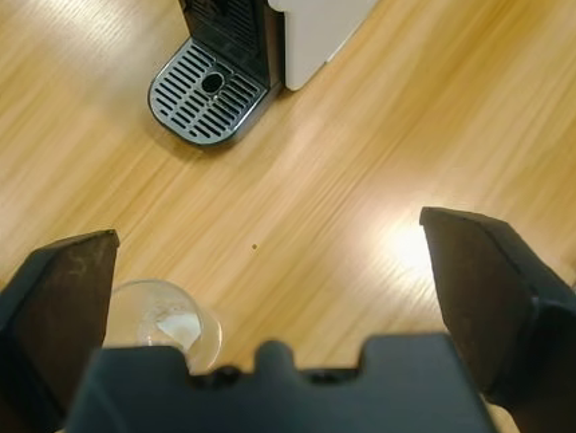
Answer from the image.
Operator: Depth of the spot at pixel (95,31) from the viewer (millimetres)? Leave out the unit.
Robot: 380
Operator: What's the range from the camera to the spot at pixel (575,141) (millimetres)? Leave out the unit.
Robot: 352
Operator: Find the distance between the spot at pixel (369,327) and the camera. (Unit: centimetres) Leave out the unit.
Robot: 30.8
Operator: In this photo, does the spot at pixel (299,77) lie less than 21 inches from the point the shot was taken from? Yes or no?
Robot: yes
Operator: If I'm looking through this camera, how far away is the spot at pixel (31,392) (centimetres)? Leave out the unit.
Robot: 7.6
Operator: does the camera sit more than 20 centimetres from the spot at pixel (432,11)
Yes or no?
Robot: yes
